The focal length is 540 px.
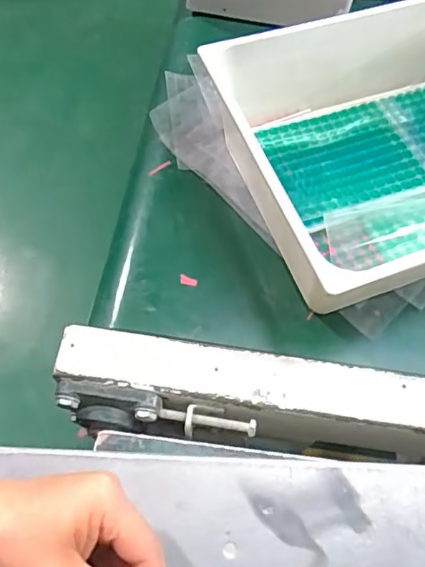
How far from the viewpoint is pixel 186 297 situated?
1.691ft

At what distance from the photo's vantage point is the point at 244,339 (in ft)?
1.633

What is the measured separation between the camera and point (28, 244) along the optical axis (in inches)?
57.00

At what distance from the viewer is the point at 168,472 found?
0.329 m

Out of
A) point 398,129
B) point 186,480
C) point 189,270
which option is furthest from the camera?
point 398,129

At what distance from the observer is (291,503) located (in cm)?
32.3

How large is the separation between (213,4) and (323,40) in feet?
0.647

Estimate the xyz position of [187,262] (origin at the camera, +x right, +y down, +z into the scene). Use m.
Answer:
(-0.025, -0.022, 0.536)

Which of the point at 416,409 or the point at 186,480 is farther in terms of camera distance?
the point at 416,409

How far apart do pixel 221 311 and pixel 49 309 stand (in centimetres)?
94.6

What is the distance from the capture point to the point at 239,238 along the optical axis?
54.7 centimetres

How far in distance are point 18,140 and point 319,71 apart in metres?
1.138

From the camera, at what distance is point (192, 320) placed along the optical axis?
503mm

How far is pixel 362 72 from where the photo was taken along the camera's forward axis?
603 millimetres

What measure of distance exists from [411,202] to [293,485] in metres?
0.347

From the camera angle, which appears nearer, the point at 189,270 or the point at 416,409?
the point at 416,409

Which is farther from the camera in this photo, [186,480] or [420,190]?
[420,190]

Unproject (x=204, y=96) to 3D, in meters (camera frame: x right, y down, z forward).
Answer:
(-0.010, -0.221, 0.612)

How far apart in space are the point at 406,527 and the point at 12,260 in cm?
128.9

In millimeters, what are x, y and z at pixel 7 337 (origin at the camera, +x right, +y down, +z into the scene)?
(-498, 127, 1327)

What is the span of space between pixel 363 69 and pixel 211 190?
23.2cm

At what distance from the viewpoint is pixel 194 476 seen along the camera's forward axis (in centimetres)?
32.9

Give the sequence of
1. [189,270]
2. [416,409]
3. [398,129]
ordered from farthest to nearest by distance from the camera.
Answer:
1. [398,129]
2. [189,270]
3. [416,409]
